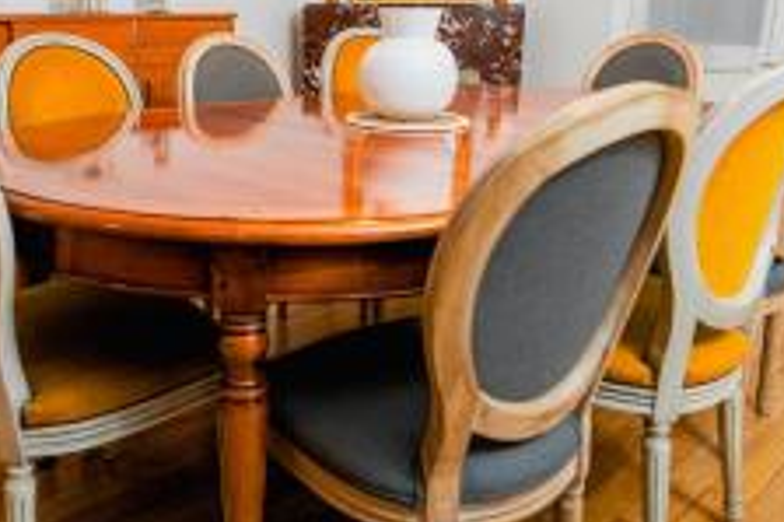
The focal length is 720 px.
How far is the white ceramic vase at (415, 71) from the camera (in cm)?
154.7
